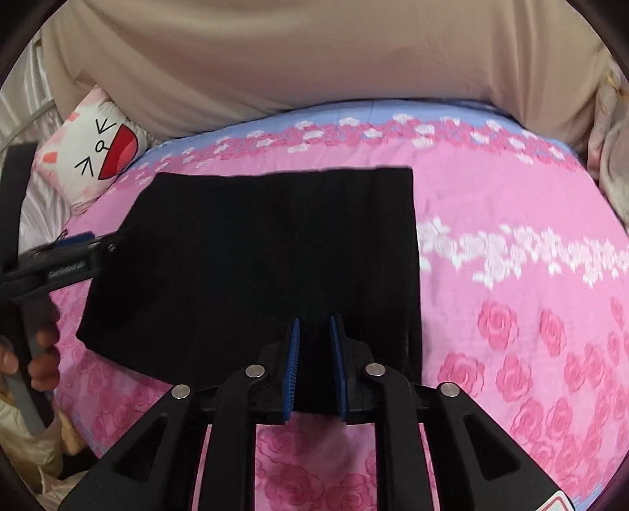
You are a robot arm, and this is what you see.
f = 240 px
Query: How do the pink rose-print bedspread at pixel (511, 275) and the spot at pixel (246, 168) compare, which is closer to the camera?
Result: The pink rose-print bedspread at pixel (511, 275)
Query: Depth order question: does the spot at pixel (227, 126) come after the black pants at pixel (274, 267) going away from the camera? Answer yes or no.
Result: Yes
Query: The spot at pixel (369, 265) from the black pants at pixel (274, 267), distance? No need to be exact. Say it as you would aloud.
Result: Seven centimetres
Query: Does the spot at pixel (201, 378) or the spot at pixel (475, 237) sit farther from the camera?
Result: The spot at pixel (475, 237)
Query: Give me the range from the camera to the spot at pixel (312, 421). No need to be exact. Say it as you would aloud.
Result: Twelve centimetres
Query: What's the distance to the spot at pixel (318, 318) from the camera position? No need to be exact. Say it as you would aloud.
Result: Fourteen centimetres
